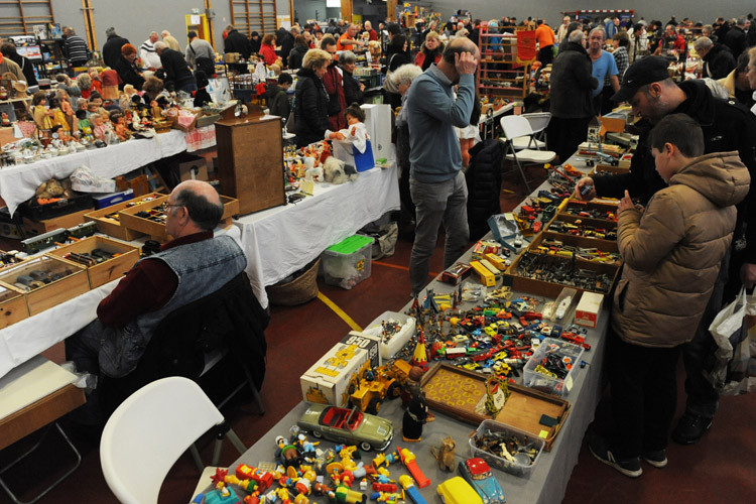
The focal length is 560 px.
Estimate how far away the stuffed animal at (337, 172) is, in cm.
454.7
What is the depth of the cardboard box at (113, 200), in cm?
403.9
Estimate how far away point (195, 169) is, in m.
5.348
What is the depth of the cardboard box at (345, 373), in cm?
197.0
